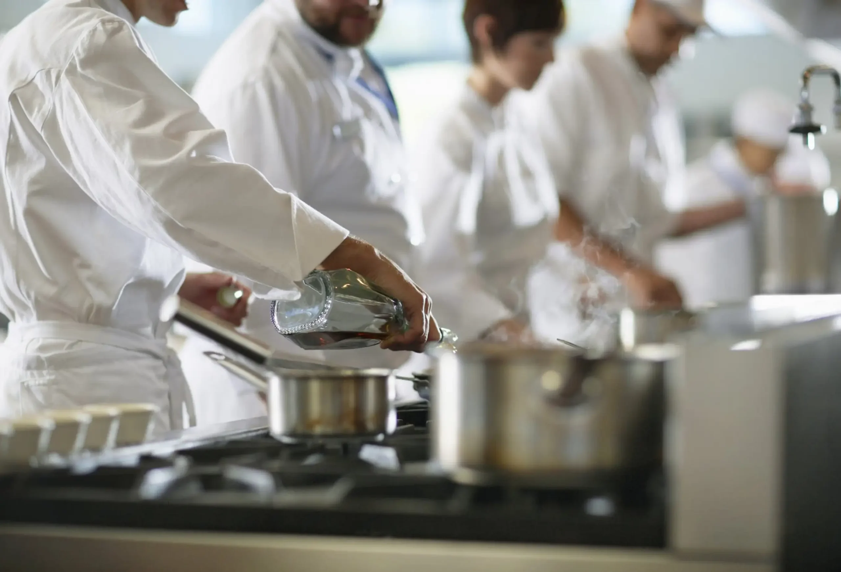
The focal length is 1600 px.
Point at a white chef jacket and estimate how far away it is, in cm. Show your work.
Position in the image: (604, 166)
Edges: (592, 341), (612, 40)
Span in the image = sqrt((612 - 592)^2 + (341 - 40)^2) = 302 px
Real span: about 83.1 cm
Distance = focal length * real span / span in the image = 1600 * 83.1 / 302 = 440.3 cm
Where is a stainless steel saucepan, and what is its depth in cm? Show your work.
Position in the image: (546, 415)
Edges: (433, 415), (664, 415)
Span in the image = 664 - 433 = 231 px
Real span: about 24.4 cm
Distance = focal length * real span / span in the image = 1600 * 24.4 / 231 = 169.0 cm
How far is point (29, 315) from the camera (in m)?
2.622
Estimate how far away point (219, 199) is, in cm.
230.6
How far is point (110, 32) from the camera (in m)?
2.400
